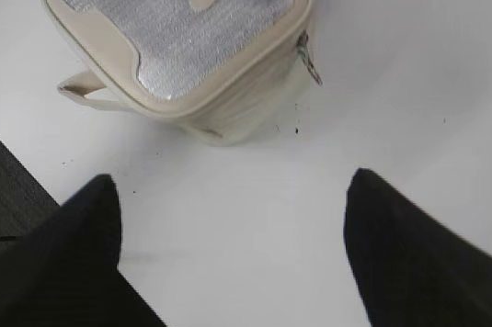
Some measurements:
Query: Figure out the distance from the fingertips to the bag @ (184, 15). (Unit: centimetres) Leave out the unit.
Result: 18.1
